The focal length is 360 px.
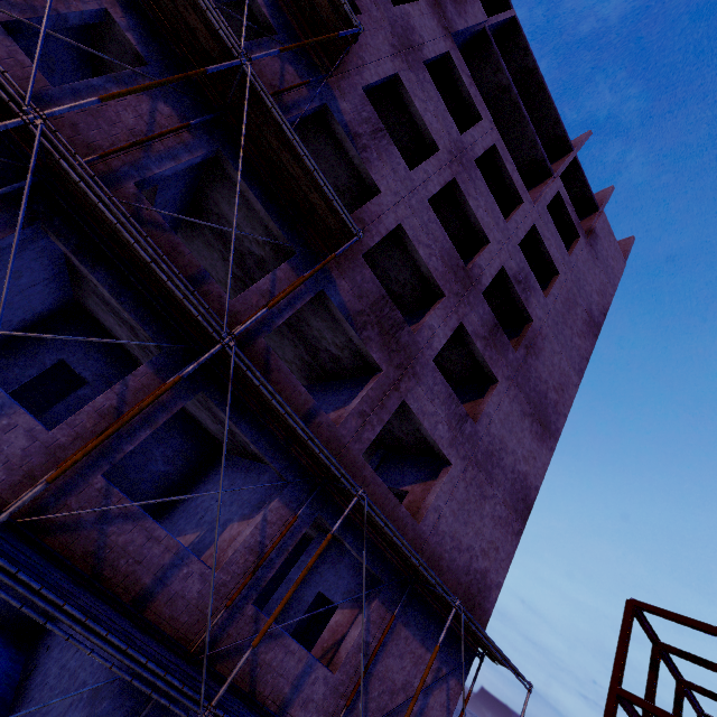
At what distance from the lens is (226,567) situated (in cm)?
730

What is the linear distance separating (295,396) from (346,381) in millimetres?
4280

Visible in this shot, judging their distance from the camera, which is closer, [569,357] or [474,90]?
[474,90]

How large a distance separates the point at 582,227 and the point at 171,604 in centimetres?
2401

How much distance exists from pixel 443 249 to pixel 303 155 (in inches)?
259

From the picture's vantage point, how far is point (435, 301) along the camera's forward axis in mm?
13539

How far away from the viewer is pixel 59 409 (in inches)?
482

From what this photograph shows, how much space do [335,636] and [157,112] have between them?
13360 millimetres

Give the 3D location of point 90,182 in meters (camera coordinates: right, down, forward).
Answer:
(-3.97, -2.61, 5.30)

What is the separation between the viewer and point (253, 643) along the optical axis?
5785 millimetres

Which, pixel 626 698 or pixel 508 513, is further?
pixel 626 698

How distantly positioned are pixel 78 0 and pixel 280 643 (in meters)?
13.8

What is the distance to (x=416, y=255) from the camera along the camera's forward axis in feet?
39.6

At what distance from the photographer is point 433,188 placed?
1280 centimetres

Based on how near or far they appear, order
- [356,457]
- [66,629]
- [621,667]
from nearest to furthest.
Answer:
[356,457] → [66,629] → [621,667]

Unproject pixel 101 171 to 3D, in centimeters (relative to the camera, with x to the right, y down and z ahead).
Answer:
(-496, -360, 692)

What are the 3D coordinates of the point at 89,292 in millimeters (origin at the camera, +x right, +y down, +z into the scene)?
(-7615, -1852, 10133)

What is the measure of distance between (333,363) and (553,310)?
11.1 meters

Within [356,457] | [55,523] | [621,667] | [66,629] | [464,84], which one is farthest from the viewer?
[621,667]

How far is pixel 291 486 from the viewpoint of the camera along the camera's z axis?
8312 mm

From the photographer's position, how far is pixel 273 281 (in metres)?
8.73

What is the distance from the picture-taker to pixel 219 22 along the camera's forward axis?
6.89m

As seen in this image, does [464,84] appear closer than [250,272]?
No
